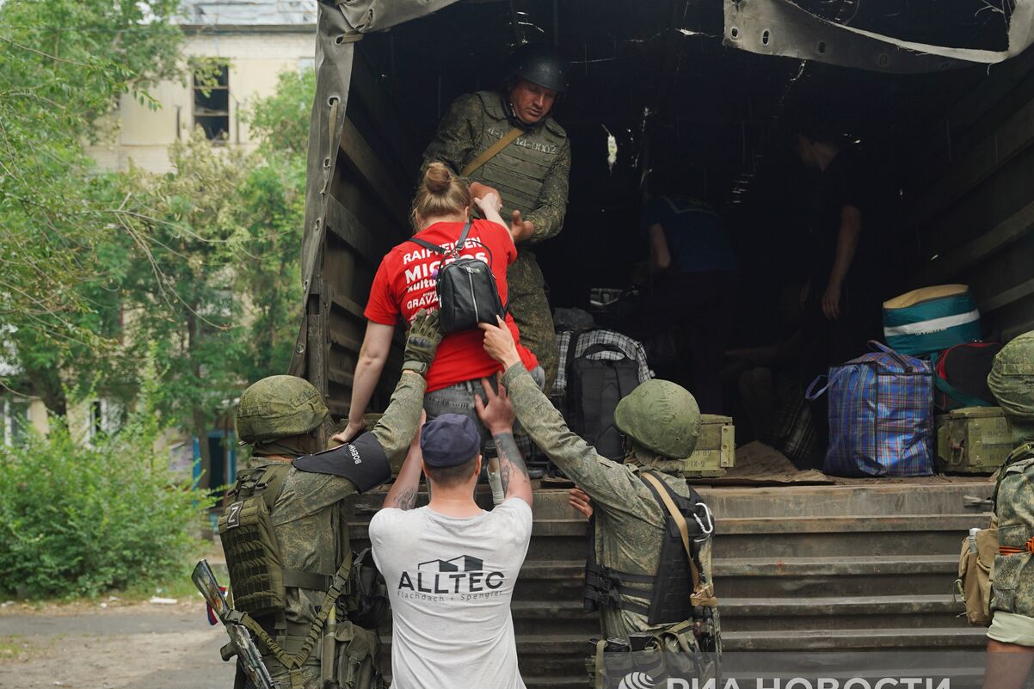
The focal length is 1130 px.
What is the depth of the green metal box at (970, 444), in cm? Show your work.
Opposite edges: (935, 440), (1013, 440)
Physical size ≈ 28.6 cm
Size in the image = 1013 − 935 = 78 px
Distance = focal length × physical size / size in the image = 1130 × 28.6 / 78 = 414.3 cm
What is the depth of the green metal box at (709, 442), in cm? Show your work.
Opposite edges: (709, 414), (709, 477)
Physical size ≈ 24.5 cm
Size in the image = 477 − 414 = 63 px
Distance = focal length × physical size / size in the image = 1130 × 24.5 / 63 = 439.4 cm
